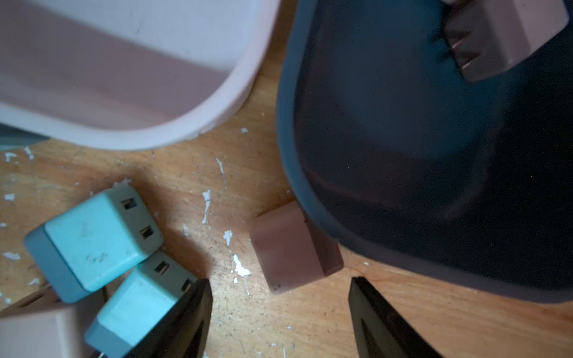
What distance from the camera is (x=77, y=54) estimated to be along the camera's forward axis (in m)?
0.117

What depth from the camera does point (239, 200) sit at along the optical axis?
0.133 m

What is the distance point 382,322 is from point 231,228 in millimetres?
95

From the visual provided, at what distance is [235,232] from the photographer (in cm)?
13.5

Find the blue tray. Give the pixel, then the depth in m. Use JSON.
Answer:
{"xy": [387, 139], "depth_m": 0.136}

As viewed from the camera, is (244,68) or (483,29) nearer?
(244,68)

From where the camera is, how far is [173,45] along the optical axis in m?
0.120

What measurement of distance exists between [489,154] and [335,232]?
5.81 inches

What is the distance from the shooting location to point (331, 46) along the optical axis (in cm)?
12.7

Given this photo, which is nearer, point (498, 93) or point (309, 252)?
point (309, 252)

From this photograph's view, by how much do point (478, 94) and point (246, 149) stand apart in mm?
165

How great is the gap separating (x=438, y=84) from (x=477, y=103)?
1.24 inches

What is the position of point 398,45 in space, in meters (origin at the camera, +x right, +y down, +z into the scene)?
(0.078, -0.079, 0.133)

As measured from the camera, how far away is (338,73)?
12.9 centimetres

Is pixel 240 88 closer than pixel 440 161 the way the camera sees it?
Yes

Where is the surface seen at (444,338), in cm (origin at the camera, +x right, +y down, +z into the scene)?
(12.7, 11.8, 15.5)

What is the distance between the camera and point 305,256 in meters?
0.111

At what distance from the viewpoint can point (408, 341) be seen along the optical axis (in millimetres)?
61

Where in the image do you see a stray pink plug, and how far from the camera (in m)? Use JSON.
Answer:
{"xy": [288, 251], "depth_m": 0.110}
